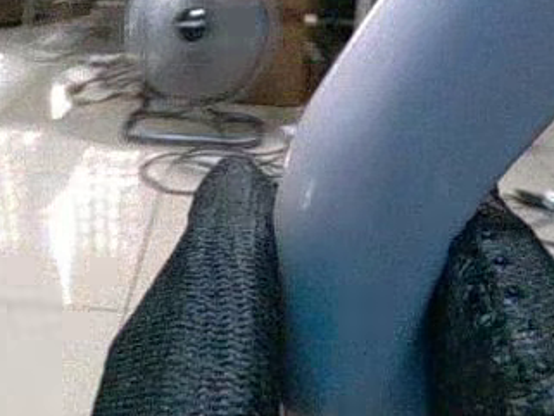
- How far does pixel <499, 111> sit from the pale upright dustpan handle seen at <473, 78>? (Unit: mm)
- 4 millimetres
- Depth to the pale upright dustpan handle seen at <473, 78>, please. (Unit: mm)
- 68 millimetres
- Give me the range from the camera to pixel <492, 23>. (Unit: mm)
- 66 millimetres
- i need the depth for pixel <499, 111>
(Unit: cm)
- 6.9 centimetres
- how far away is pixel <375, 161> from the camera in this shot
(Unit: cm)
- 7.2 centimetres
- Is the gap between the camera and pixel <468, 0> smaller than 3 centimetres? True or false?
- false
